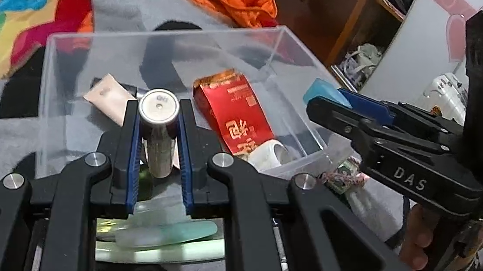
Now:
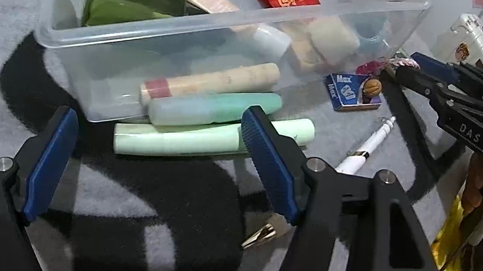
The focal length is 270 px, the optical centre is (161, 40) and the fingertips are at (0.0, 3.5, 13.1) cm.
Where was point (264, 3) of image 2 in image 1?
[218, 134]
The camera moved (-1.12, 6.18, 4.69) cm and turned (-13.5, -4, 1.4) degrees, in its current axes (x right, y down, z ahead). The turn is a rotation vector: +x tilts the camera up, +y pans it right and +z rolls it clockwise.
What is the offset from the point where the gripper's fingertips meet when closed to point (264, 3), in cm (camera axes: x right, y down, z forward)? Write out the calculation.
Match in image 1: (218, 134)
Lens distortion: too large to triangulate
Depth by eye: about 21.1 cm
Right of the camera: about 8.6 cm
Down from the camera: about -3.1 cm
Offset = (right, down, depth) - fingertips = (8.6, -3.1, 21.1) - (0.0, 3.5, 13.1) = (8.6, -6.6, 8.0) cm
Is that point where the fingertips would close? no
